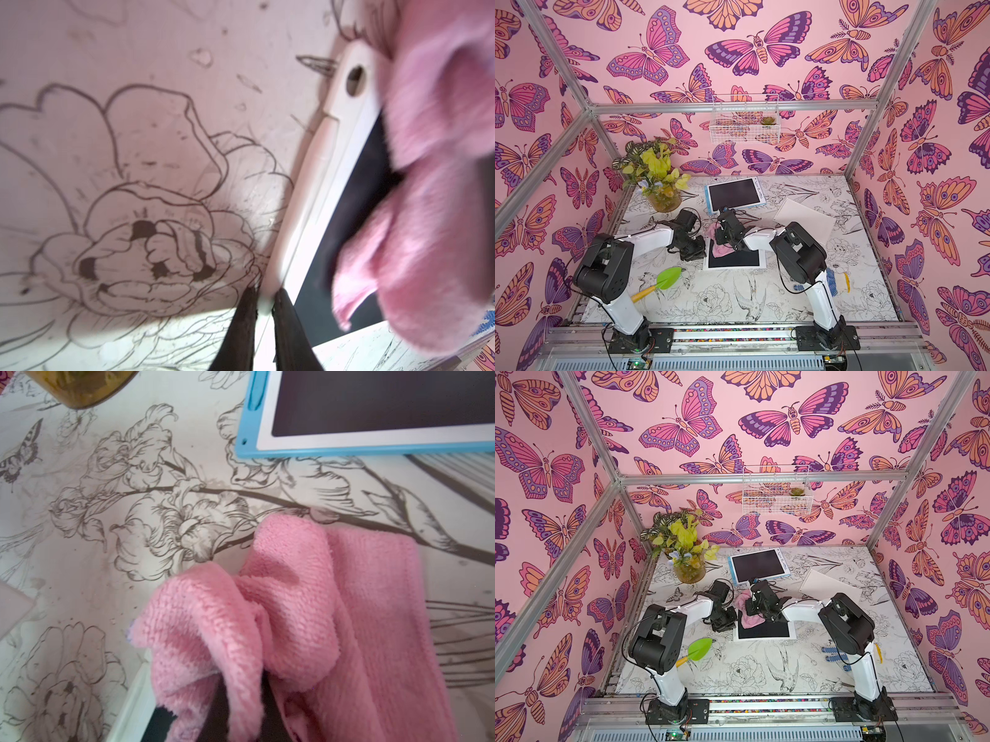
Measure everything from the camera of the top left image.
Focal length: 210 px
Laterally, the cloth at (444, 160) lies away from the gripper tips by 5.8 cm right.
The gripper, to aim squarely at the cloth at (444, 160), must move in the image up.
